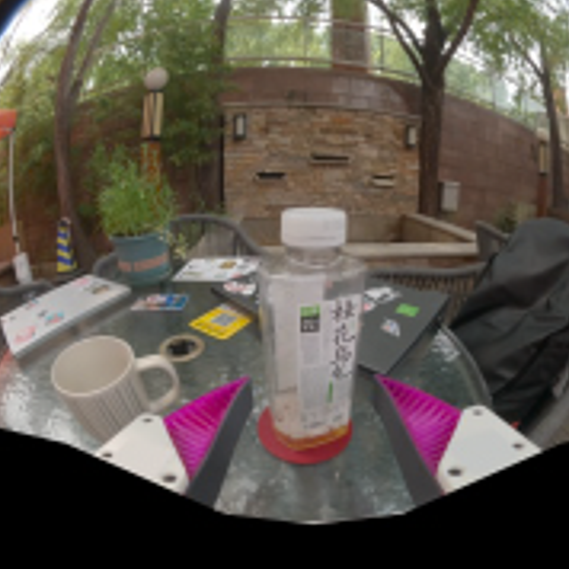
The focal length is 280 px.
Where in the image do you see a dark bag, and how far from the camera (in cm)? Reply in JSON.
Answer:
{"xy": [532, 305], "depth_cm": 35.0}

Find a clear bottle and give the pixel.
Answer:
(308, 330)

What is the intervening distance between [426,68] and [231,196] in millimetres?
3125

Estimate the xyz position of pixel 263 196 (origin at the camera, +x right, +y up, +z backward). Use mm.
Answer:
(-265, 1049, -3242)

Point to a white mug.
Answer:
[100,385]

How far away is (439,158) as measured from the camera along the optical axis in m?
3.04

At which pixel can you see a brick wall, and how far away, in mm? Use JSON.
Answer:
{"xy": [324, 139], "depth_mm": 3016}

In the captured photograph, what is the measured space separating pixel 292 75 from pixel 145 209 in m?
3.25

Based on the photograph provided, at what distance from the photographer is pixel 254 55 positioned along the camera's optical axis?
2574 millimetres

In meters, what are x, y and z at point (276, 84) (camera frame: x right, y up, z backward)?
(-0.168, 2.409, -2.758)

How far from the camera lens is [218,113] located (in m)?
2.70

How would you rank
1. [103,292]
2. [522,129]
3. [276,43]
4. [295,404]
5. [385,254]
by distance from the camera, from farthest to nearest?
[522,129], [276,43], [385,254], [103,292], [295,404]

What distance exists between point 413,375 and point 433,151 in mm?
3715

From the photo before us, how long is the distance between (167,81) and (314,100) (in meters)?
1.78

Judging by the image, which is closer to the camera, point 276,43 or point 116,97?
point 116,97

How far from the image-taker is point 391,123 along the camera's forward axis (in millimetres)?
2950

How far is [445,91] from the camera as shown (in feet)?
9.02

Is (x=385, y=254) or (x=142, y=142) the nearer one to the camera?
(x=385, y=254)

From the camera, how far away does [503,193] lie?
10.969 ft

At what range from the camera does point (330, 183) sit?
126.65 inches

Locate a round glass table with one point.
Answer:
(385, 465)

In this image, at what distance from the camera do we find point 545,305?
313 mm
